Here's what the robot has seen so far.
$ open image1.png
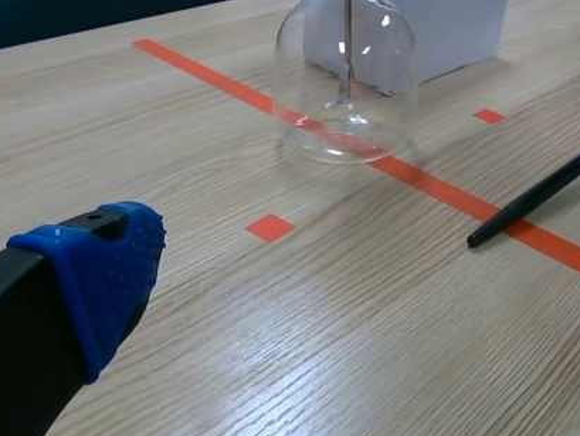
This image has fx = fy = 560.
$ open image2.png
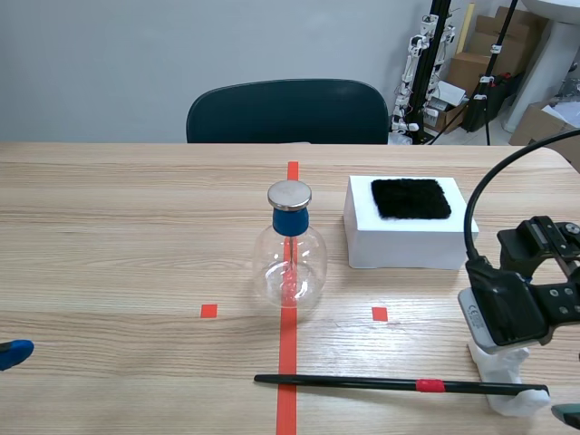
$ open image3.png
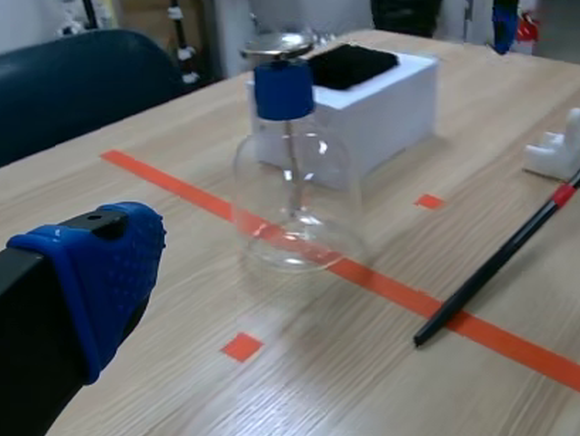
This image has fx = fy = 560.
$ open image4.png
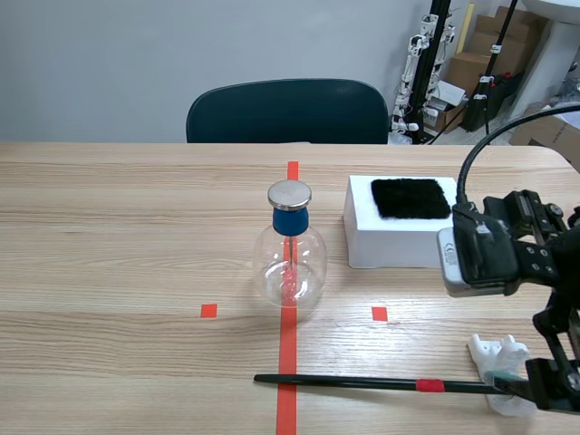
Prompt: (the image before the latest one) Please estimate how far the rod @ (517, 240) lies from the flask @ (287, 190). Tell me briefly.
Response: About 6.7 inches apart.

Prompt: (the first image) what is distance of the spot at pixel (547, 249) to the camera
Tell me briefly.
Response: 11.4 inches.

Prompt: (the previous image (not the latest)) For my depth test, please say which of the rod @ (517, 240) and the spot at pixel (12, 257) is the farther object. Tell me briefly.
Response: The rod @ (517, 240) is deeper.

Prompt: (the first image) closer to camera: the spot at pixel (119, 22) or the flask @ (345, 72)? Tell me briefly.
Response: The flask @ (345, 72) is closer.

